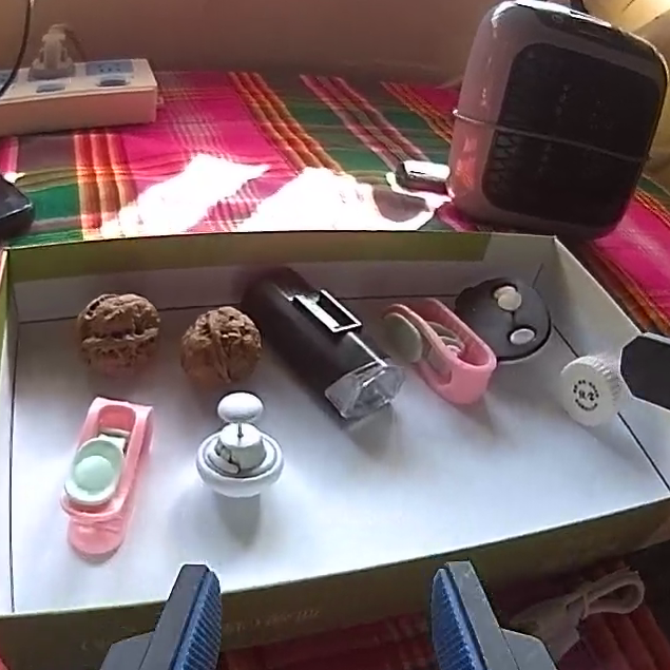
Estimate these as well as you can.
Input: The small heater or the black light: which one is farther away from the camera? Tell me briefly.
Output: I think the small heater.
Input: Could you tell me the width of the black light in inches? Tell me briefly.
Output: Roughly 1.1 inches.
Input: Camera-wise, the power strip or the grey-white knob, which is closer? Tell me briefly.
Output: The grey-white knob is closer.
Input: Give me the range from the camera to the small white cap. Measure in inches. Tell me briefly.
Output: Approximately 9.3 inches.
